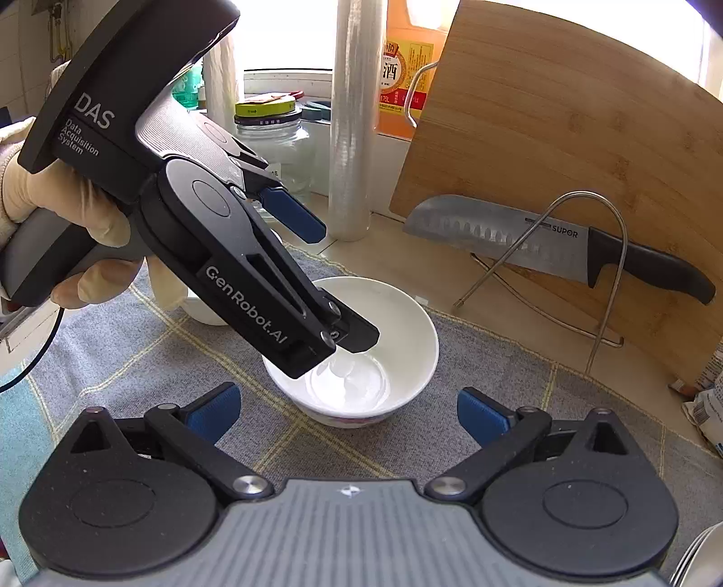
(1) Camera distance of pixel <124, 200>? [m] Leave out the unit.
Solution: 0.09
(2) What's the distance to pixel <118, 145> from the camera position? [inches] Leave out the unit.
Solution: 3
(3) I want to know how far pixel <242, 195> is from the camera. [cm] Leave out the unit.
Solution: 13
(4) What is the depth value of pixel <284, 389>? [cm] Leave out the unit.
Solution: 18
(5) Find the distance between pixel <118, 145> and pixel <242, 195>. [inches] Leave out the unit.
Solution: 2
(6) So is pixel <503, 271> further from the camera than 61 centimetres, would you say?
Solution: No.
